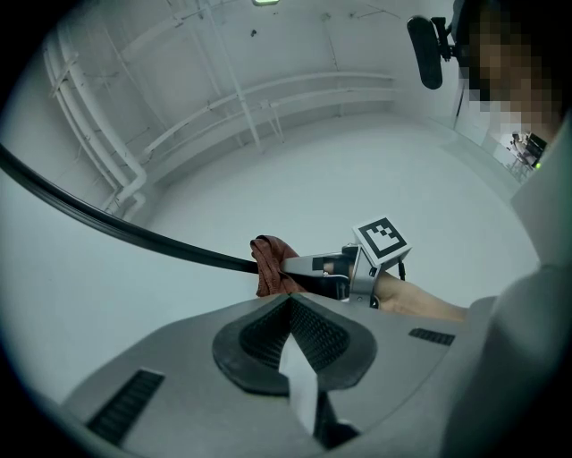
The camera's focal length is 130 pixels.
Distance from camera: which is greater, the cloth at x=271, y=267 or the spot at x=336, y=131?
The spot at x=336, y=131

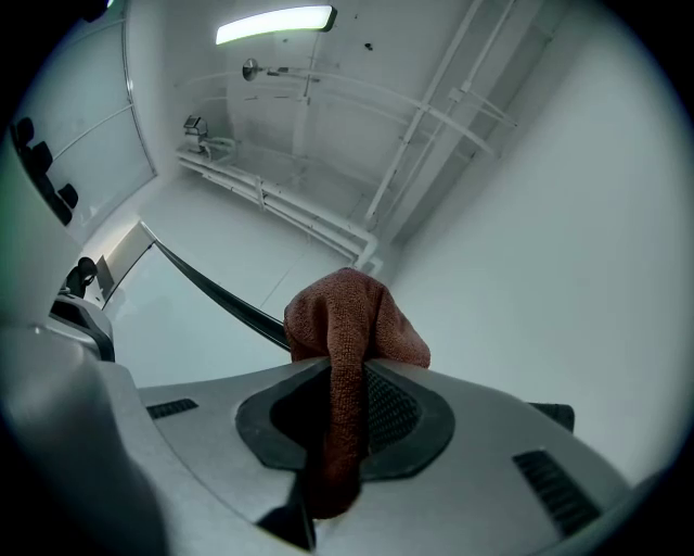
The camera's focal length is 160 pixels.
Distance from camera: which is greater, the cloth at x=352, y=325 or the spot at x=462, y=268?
The spot at x=462, y=268

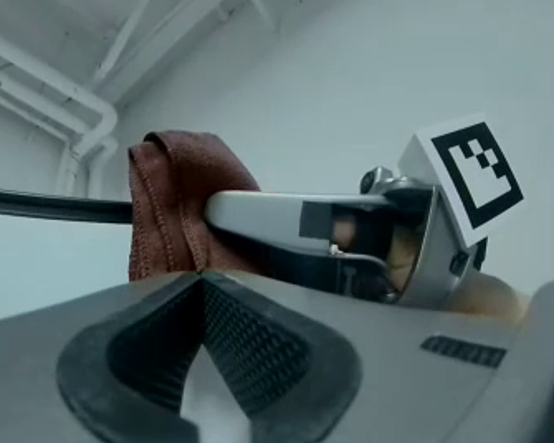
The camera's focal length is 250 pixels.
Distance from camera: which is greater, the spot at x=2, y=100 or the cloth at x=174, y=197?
The spot at x=2, y=100

